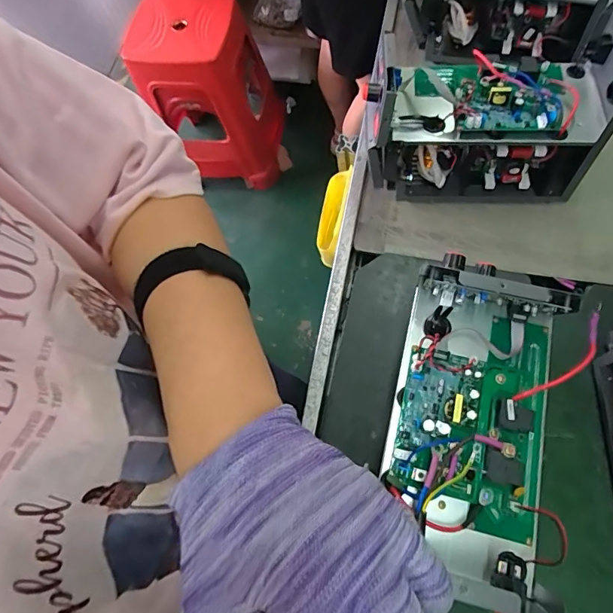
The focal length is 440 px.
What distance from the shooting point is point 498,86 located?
21.24 inches

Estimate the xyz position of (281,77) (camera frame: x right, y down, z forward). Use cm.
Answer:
(-9.1, -90.1, 169.0)

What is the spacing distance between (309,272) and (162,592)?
55.08 inches

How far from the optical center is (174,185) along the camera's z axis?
31.0 cm

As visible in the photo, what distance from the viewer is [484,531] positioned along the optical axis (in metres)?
0.406

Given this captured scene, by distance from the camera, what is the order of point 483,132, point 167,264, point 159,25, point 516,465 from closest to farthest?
1. point 167,264
2. point 516,465
3. point 483,132
4. point 159,25

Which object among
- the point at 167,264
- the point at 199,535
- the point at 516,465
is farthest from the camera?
the point at 516,465

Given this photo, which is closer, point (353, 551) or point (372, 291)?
point (353, 551)

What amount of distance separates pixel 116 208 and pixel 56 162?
0.040m

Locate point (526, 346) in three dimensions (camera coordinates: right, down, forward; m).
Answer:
(0.235, 0.041, 0.449)

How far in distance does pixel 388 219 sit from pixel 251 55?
1013 millimetres

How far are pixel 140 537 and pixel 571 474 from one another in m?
0.529

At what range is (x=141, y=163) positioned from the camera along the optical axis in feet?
0.966

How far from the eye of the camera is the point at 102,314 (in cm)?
25.2

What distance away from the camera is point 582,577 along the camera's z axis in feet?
1.694

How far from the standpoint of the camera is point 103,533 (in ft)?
0.829

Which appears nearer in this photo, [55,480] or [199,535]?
[199,535]

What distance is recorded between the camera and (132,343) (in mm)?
267

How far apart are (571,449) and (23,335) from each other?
23.95 inches

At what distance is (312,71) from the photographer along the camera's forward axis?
164.9 cm

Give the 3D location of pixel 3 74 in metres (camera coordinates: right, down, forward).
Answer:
(-0.156, -0.122, 0.242)

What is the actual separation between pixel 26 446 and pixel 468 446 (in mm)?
344
